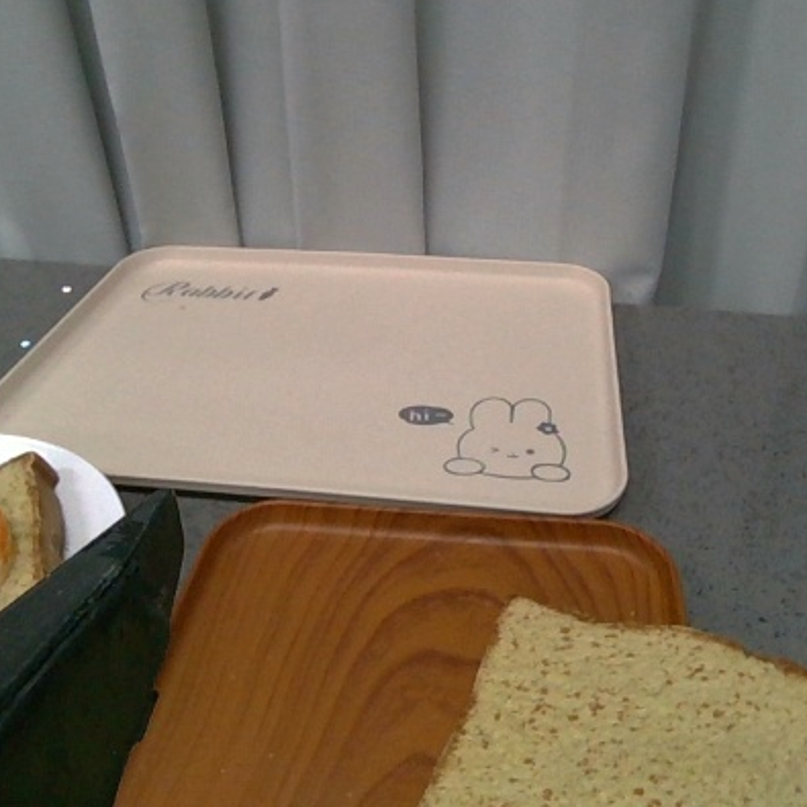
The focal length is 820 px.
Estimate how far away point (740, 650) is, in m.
0.302
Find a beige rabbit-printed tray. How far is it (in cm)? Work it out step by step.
Position in the image: (258, 372)
Edges: (26, 356), (617, 393)
Size in the image = sqrt((617 - 26)^2 + (393 - 356)^2) = 592 px
Actual size ≈ 37.5 cm
Distance = focal length * actual size / size in the image = 820 * 37.5 / 592 = 51.9 cm
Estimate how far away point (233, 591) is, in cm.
37.1
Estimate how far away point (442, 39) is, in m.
0.543
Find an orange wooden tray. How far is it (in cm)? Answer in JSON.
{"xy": [336, 624], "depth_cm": 35.7}
